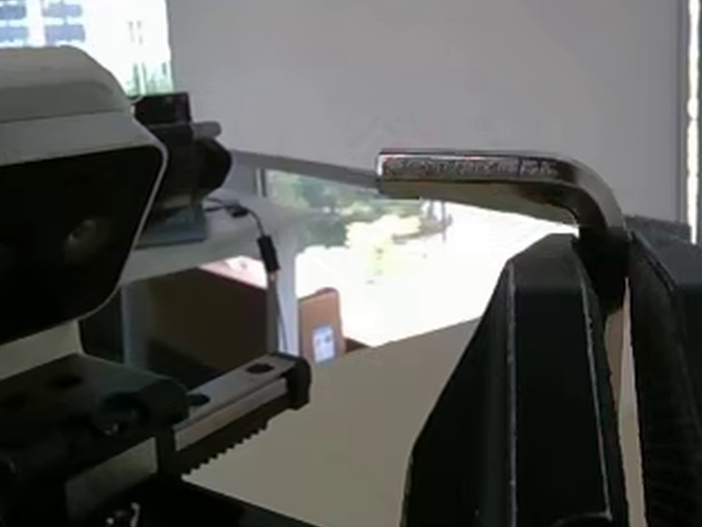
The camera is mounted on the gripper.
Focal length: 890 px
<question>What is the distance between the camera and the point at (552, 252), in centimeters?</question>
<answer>Around 8.8 cm.</answer>
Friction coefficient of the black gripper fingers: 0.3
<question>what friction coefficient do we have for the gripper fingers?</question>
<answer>0.3</answer>
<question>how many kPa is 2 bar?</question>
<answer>2 bar is 200 kPa.</answer>
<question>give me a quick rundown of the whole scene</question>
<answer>Dark gripper fingers on the right hold a bent, shiny metal tool upright. On the left there's a white and black device above a toothed metal rail. Behind them are a pale surface, a brown box, some dark equipment and bright windows with a large pale panel or blind.</answer>
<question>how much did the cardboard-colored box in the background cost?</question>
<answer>Can't tell its price from the photo.</answer>
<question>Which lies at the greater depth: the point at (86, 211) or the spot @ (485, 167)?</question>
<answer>The point at (86, 211).</answer>
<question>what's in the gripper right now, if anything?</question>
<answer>A metal hex key</answer>
